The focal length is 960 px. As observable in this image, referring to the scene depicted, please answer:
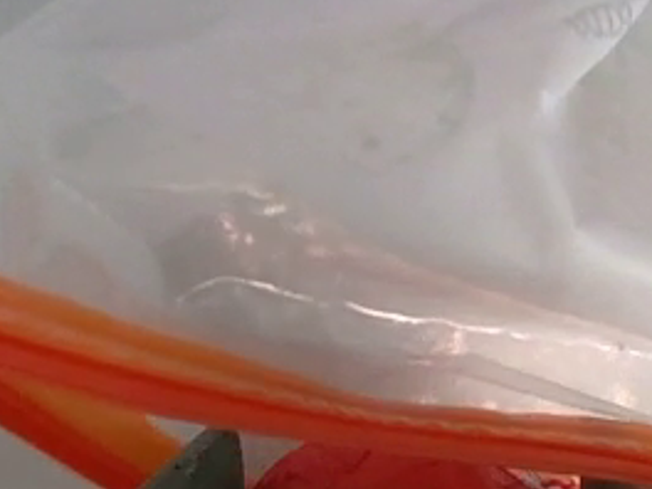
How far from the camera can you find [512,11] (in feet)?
0.568

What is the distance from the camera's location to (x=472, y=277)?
0.564 feet

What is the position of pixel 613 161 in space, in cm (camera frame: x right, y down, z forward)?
(5.5, -1.6, 18.2)

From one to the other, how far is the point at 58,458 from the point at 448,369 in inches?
2.63

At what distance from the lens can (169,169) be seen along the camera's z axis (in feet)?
0.491

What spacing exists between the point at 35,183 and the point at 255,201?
0.033 m

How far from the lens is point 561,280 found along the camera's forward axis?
17.8cm

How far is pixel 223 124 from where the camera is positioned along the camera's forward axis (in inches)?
6.02

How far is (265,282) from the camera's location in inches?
6.15

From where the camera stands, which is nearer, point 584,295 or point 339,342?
point 339,342

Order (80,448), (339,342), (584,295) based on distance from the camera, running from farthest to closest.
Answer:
(584,295), (339,342), (80,448)

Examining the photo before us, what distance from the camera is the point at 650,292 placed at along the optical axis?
187 mm

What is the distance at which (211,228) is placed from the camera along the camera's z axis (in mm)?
152

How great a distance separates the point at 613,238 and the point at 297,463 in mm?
88

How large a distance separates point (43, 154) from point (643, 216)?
0.364ft

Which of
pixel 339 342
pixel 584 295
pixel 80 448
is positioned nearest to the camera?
pixel 80 448

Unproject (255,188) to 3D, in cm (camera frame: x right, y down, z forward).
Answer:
(-1.1, -0.8, 15.6)

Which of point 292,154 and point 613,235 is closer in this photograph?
point 292,154

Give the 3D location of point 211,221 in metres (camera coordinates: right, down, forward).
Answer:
(-0.017, -0.003, 0.153)

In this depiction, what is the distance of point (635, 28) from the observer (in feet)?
0.610

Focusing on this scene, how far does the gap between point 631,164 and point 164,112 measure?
0.090m

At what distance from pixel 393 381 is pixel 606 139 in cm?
6.3
